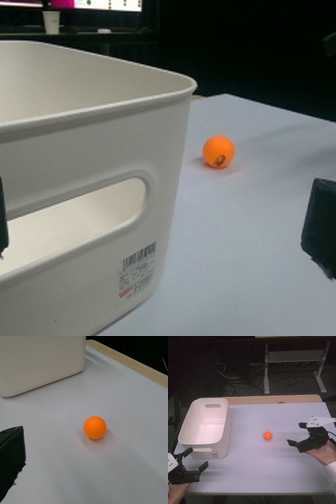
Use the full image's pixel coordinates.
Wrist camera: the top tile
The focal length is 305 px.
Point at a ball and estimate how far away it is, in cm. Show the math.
Pixel: (219, 151)
Endpoints: (218, 135), (218, 168)
Apparent size = 168 - 135 = 33 px
Physical size ~ 4.4 cm
Distance = focal length * physical size / apparent size = 305 * 4.4 / 33 = 40.7 cm
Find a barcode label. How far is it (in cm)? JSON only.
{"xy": [137, 269], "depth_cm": 19.4}
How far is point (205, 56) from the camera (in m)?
1.052
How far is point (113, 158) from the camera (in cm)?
14.4
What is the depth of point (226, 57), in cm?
98.6
